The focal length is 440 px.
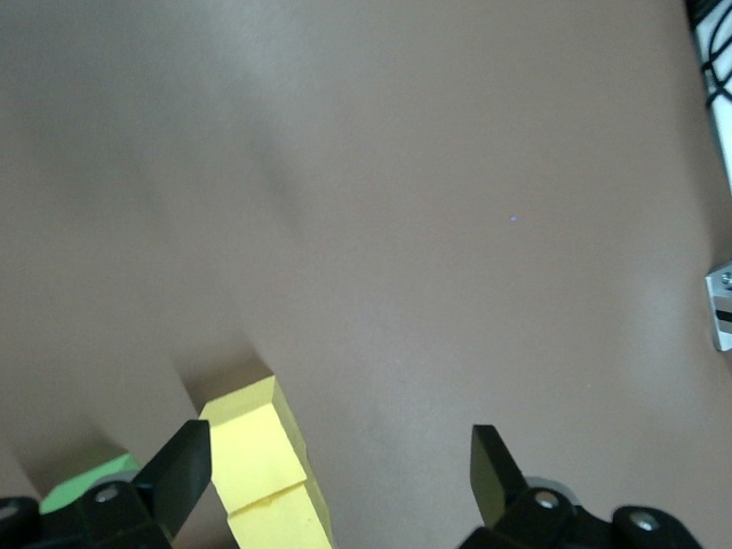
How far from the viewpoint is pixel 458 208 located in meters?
0.370

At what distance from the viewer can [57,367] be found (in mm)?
331

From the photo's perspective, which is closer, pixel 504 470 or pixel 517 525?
pixel 517 525

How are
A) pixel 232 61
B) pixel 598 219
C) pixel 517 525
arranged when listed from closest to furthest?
1. pixel 517 525
2. pixel 232 61
3. pixel 598 219

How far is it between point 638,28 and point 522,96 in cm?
12.4

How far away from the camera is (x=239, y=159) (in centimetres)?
33.5

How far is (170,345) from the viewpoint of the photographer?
1.126 ft

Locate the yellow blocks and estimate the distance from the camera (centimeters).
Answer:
(257, 459), 30.0 centimeters

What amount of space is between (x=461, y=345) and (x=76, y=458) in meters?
0.321

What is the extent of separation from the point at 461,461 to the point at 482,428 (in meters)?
0.284

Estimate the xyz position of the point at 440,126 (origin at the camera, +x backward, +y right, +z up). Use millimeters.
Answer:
(-359, 58, 124)

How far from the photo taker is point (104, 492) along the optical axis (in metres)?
0.104

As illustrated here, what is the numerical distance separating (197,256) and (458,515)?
324mm

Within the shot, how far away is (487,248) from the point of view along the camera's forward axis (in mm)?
379

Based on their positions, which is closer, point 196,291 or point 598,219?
point 196,291

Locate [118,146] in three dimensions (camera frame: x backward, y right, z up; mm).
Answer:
(-320, -183, 96)

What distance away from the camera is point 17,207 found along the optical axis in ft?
1.027

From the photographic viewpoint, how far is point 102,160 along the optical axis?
319 millimetres
